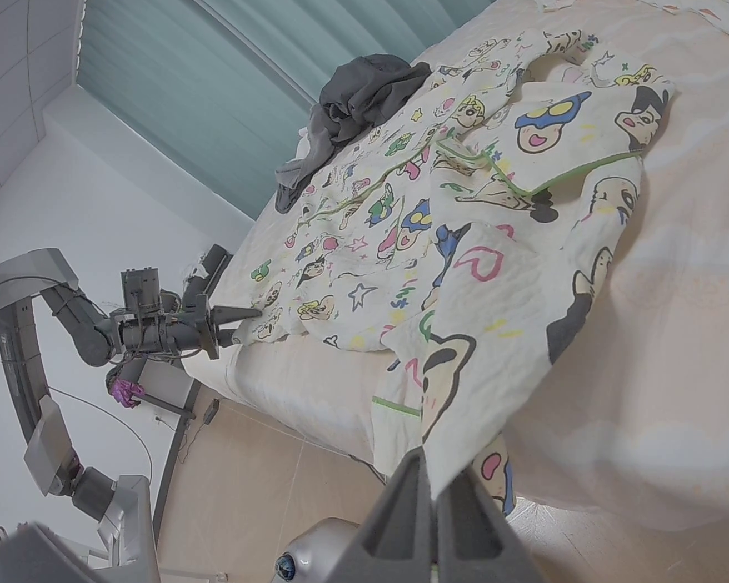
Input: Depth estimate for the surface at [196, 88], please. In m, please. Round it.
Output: 1.8 m, roughly.
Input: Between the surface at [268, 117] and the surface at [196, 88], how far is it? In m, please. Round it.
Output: Somewhere around 0.6 m.
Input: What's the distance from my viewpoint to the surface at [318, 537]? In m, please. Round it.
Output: 0.4 m from the camera.
